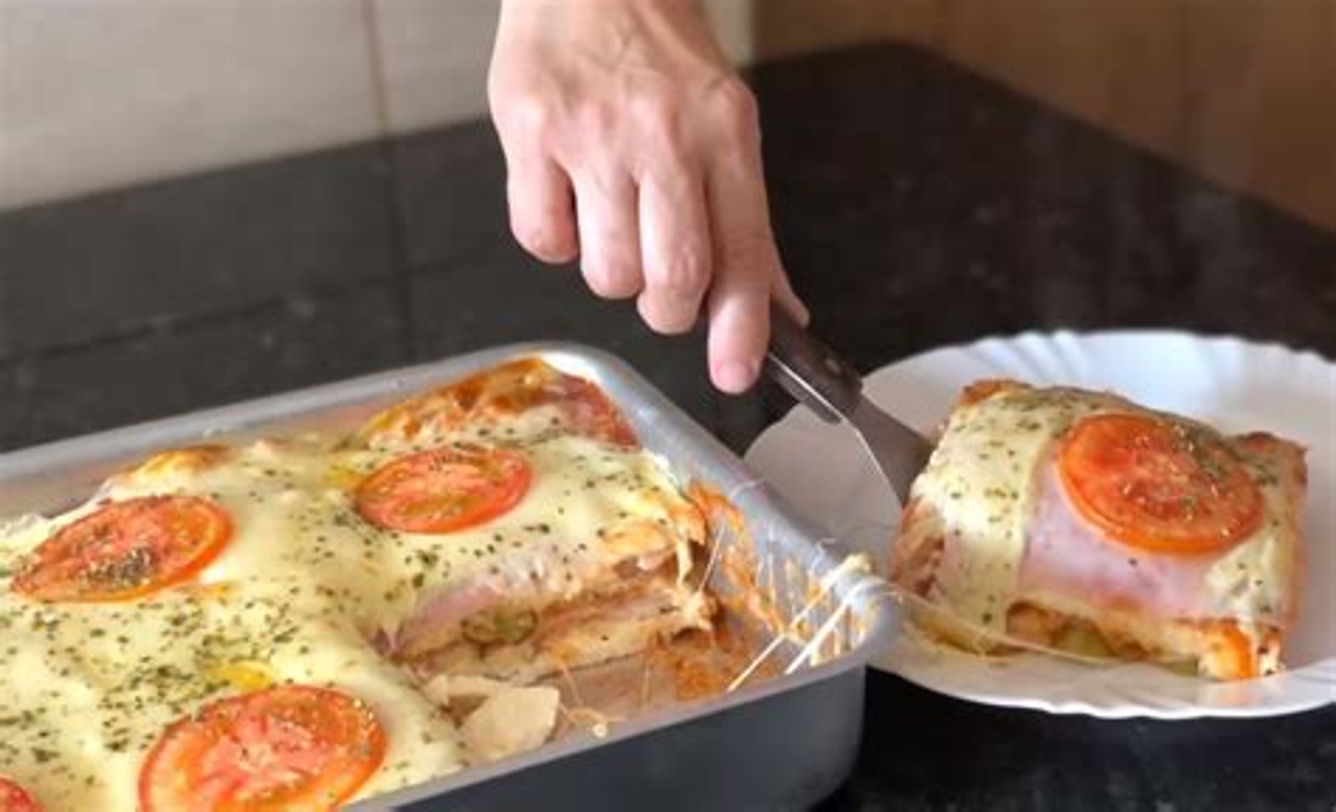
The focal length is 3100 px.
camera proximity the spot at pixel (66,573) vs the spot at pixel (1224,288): The spot at pixel (66,573)
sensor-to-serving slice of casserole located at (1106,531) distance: 78.5 centimetres
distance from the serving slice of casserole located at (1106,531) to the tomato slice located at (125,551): 25.2 centimetres
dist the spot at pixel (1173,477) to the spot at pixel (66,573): 28.6 centimetres
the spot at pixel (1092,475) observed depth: 79.6 centimetres
